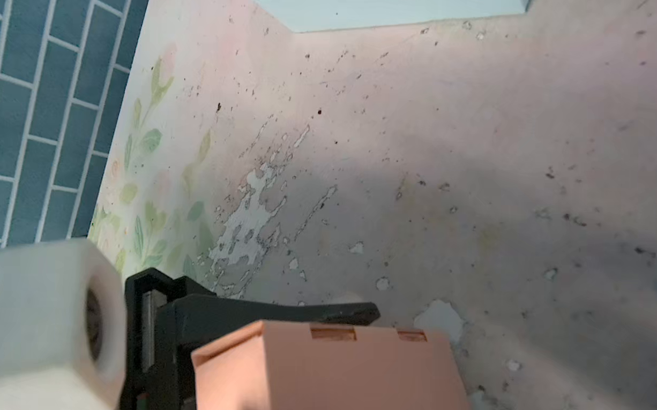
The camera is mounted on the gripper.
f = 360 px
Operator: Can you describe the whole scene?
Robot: A worn, pinkish surface with chipped patches and dark specks fills most of the view, with a faded leafy print and a blue brick-tile pattern on the left. Part of a pale blue object shows at the top edge. Along the bottom are a white rounded part, a black gripper-like part and a salmon-coloured boxy part.
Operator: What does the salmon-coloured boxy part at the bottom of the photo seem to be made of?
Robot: It seems to be made of smooth, matte plastic.
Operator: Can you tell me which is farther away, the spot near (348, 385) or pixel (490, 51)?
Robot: pixel (490, 51)
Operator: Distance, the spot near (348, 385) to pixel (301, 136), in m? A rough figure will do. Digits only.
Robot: 0.17
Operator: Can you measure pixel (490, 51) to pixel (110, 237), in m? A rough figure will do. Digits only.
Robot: 0.46
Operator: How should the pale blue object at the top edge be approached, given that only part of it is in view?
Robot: Slowly, after bringing it fully into view.
